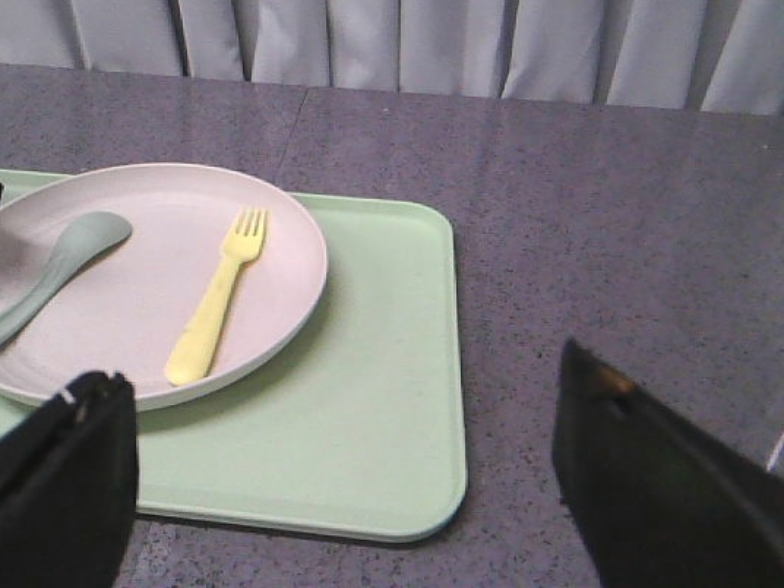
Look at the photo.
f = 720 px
Operator: The grey-green rounded plastic spoon located at (46,277): still ahead of the fingertips after they advance 70 centimeters in the direction they face? Return a boolean.
Robot: False
Operator: How far ahead of the fingertips, along the approach axis, is the small pale-yellow plastic fork located at (218,296)?
Robot: About 29.3 centimeters.
Operator: is the grey-green rounded plastic spoon located at (46,277) on the gripper's right side
Return a boolean.
Robot: False
